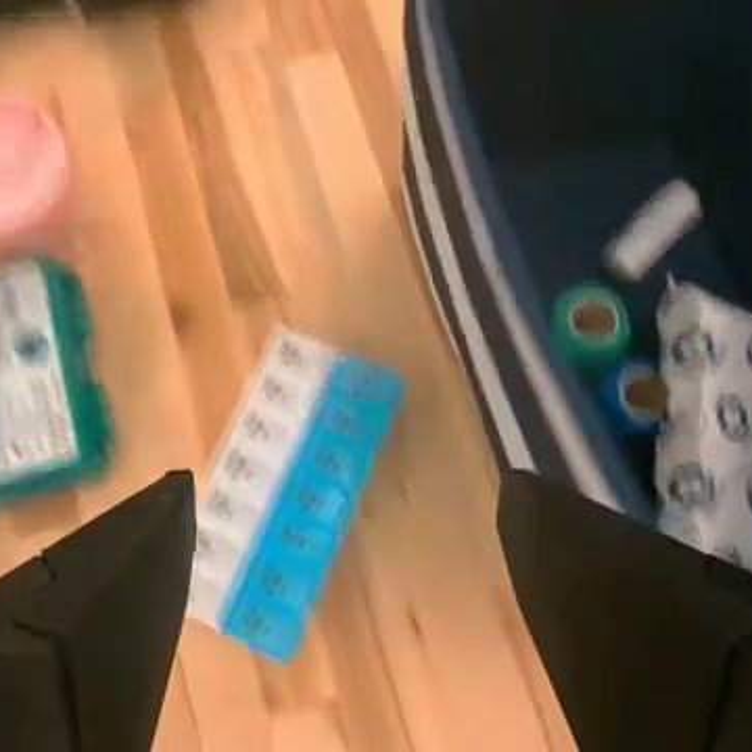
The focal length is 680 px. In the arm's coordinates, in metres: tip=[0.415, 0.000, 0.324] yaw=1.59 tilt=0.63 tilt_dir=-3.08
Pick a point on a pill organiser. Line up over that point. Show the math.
Pill organiser: pixel (297, 450)
Spot straight below the gripper: (315, 552)
Gap right in the image: about -0.011 m
Gap up in the image: about 0.061 m
Image right, in the arm's axes = (cos(yaw), sin(yaw)) = (cos(1.59), sin(1.59)) = (-0.019, 1.000)
Image up, in the arm's axes = (-sin(yaw), cos(yaw)) = (-1.000, -0.019)
Move = gap right * image right + gap up * image up = -0.011 * (-0.019, 1.000) + 0.061 * (-1.000, -0.019) = (-0.061, -0.012) m
New position = tip + move = (0.415, 0.000) + (-0.061, -0.012) = (0.354, -0.012) m
Distance to move = sqrt((-0.061)^2 + (-0.012)^2) = 0.062 m
Lined up before moving (within 0.02 m)? 0.062 >= 0.02, so no
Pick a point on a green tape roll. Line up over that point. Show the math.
Green tape roll: pixel (590, 320)
Spot straight below the gripper: (315, 552)
Gap right in the image: about 0.171 m
Gap up in the image: about 0.139 m
Image right, in the arm's axes = (cos(yaw), sin(yaw)) = (cos(1.59), sin(1.59)) = (-0.019, 1.000)
Image up, in the arm's axes = (-sin(yaw), cos(yaw)) = (-1.000, -0.019)
Move = gap right * image right + gap up * image up = 0.171 * (-0.019, 1.000) + 0.139 * (-1.000, -0.019) = (-0.142, 0.168) m
New position = tip + move = (0.415, 0.000) + (-0.142, 0.168) = (0.273, 0.168) m
Distance to move = sqrt((-0.142)^2 + 0.168^2) = 0.220 m
Lined up before moving (within 0.02 m)? 0.220 >= 0.02, so no
